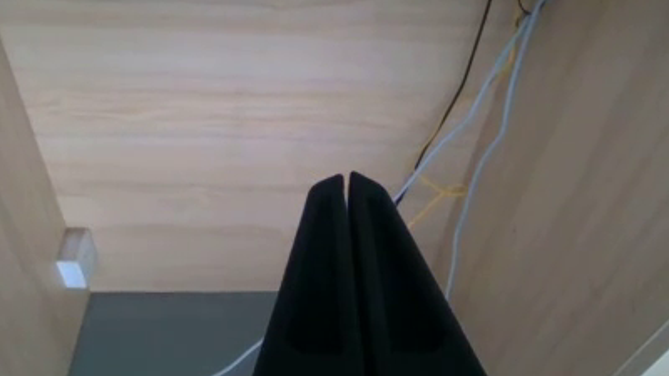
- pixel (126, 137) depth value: 84.8cm
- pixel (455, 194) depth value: 97.9cm
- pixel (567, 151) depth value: 66.9cm
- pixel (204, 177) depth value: 92.0cm
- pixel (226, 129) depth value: 85.7cm
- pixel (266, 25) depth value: 75.1cm
